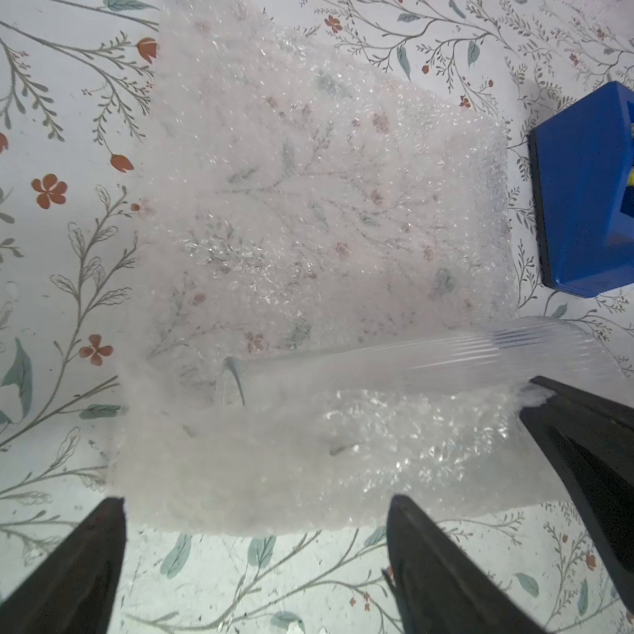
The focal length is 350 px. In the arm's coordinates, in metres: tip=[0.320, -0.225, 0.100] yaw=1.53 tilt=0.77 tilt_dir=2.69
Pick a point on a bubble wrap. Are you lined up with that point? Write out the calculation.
Bubble wrap: pixel (304, 180)
Spot straight below the gripper: (202, 460)
Gap right in the image ≈ 0.061 m
Gap up in the image ≈ 0.161 m
Image right, in the arm's axes = (cos(yaw), sin(yaw)) = (cos(1.53), sin(1.53)) = (0.041, 0.999)
Image up, in the arm's axes = (-sin(yaw), cos(yaw)) = (-0.999, 0.041)
Move = gap right × image right + gap up × image up = 0.061 × (0.041, 0.999) + 0.161 × (-0.999, 0.041) = (-0.158, 0.068) m
Target = tip + move = (0.320, -0.225) + (-0.158, 0.068) = (0.162, -0.157) m
Length of the move = √((-0.158)² + 0.068²) = 0.172 m
Lined up (within 0.02 m)? 0.172 ≥ 0.02, so no
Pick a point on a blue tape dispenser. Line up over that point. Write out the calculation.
Blue tape dispenser: pixel (588, 186)
Spot straight below the gripper: (202, 460)
Gap right in the image ≈ 0.312 m
Gap up in the image ≈ 0.192 m
Image right, in the arm's axes = (cos(yaw), sin(yaw)) = (cos(1.53), sin(1.53)) = (0.041, 0.999)
Image up, in the arm's axes = (-sin(yaw), cos(yaw)) = (-0.999, 0.041)
Move = gap right × image right + gap up × image up = 0.312 × (0.041, 0.999) + 0.192 × (-0.999, 0.041) = (-0.179, 0.320) m
Target = tip + move = (0.320, -0.225) + (-0.179, 0.320) = (0.141, 0.095) m
Length of the move = √((-0.179)² + 0.320²) = 0.367 m
Lined up already (within 0.02 m)? 0.367 ≥ 0.02, so no
